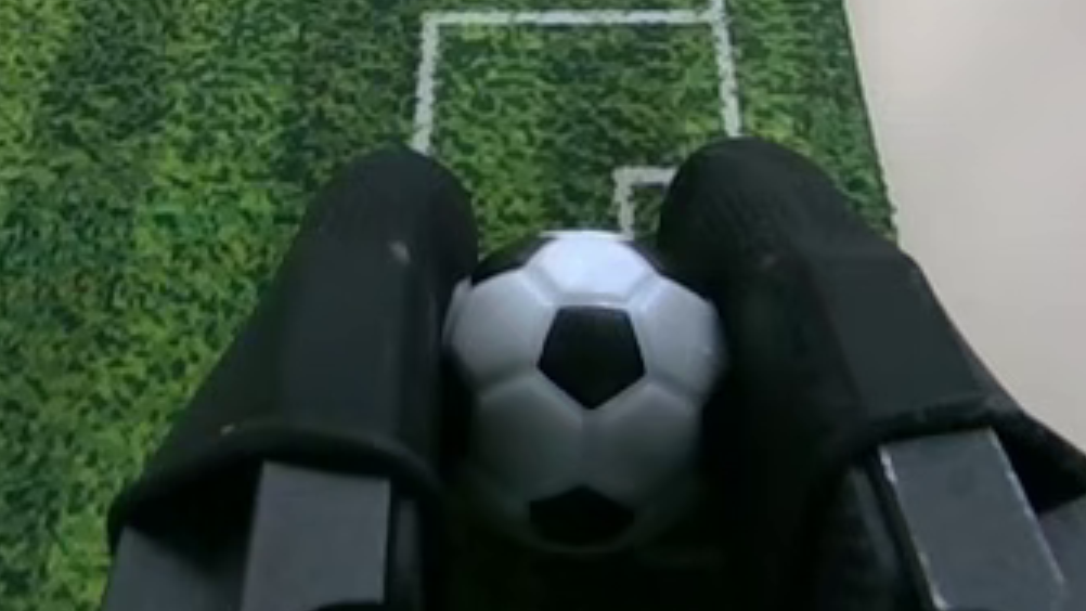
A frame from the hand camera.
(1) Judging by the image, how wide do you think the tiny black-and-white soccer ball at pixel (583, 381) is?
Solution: 0.6 inches
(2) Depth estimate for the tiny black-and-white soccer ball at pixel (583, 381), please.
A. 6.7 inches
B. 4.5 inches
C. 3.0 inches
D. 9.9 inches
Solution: C.
